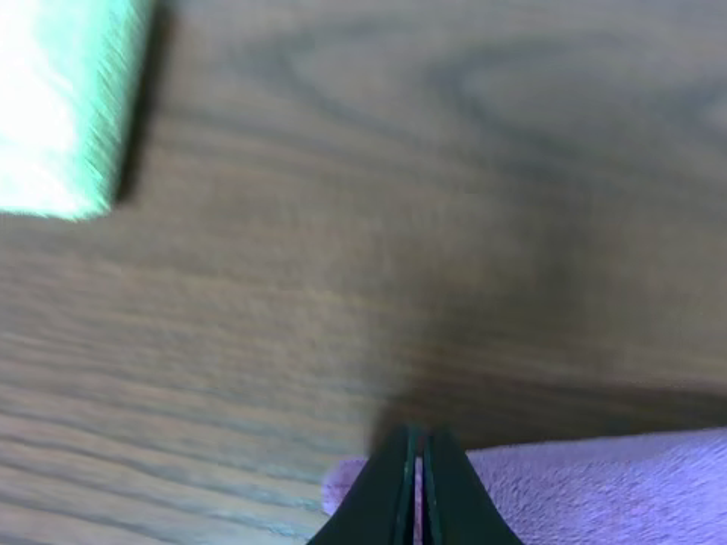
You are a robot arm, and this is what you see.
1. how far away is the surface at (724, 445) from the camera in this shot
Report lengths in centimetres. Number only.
14.9
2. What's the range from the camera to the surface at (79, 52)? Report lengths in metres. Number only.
0.209
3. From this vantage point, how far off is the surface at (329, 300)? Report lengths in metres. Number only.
0.202
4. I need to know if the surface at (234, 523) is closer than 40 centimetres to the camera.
yep
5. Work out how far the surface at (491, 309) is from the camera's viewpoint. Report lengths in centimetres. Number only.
19.3
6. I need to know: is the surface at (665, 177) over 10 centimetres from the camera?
yep
